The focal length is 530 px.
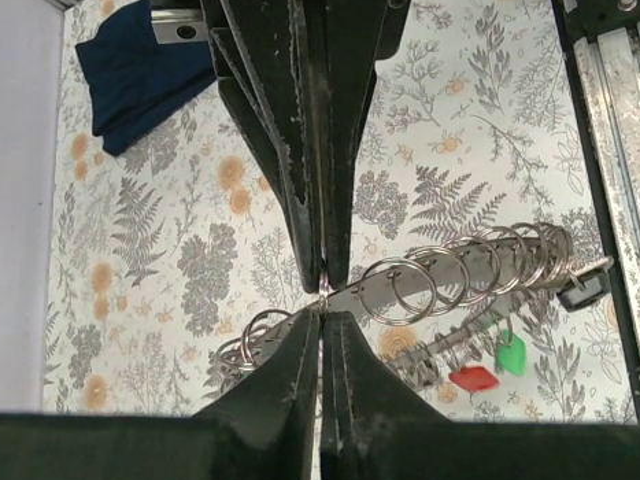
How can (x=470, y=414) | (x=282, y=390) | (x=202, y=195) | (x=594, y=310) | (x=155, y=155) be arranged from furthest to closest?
1. (x=155, y=155)
2. (x=202, y=195)
3. (x=470, y=414)
4. (x=594, y=310)
5. (x=282, y=390)

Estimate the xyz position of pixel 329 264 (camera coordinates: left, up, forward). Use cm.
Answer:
(-0.3, -0.6, 14.2)

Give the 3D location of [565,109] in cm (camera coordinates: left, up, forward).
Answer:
(-20.9, 11.2, 45.0)

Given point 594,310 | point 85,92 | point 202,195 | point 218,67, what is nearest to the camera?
point 218,67

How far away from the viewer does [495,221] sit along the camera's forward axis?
0.46m

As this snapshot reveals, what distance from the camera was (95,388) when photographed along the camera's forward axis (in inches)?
26.35

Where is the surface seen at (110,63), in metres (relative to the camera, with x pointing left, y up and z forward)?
(0.285, 0.240, 0.735)

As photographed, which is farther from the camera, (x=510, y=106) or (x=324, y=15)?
(x=510, y=106)

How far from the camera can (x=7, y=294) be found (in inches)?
28.92

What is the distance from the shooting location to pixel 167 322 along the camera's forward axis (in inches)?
24.77

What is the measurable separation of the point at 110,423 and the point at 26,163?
88.6 cm

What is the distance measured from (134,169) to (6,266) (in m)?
0.23

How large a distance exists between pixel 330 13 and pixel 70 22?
0.92 m

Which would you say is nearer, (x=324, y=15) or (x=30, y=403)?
(x=324, y=15)

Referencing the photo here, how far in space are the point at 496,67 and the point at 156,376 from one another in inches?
19.39

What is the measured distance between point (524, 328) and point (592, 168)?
14.4cm

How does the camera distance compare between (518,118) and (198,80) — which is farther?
(198,80)

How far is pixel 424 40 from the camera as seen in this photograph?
0.53m

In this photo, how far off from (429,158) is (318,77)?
1.294 feet

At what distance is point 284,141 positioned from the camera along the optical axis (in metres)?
0.13

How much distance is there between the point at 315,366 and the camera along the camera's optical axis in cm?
10.1

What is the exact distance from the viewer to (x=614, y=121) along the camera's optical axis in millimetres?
428

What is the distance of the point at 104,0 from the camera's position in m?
0.84
